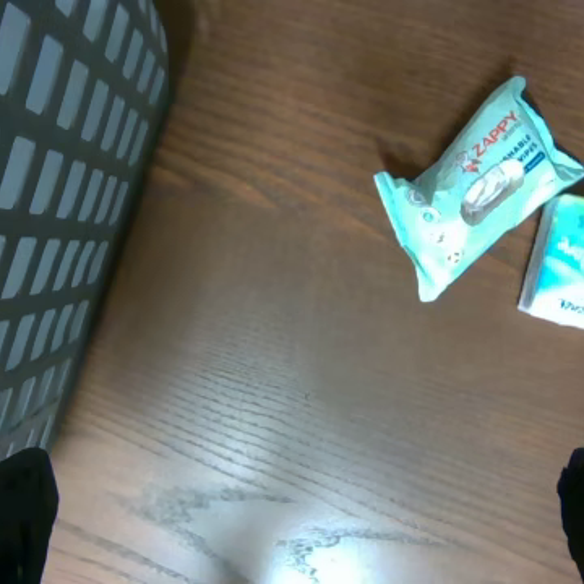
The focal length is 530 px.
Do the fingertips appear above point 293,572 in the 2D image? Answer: yes
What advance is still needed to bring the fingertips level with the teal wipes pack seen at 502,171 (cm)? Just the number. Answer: 22.6
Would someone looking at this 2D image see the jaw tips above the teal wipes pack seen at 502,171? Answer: no
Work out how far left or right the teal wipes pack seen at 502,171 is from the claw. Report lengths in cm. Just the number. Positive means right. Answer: +11.2
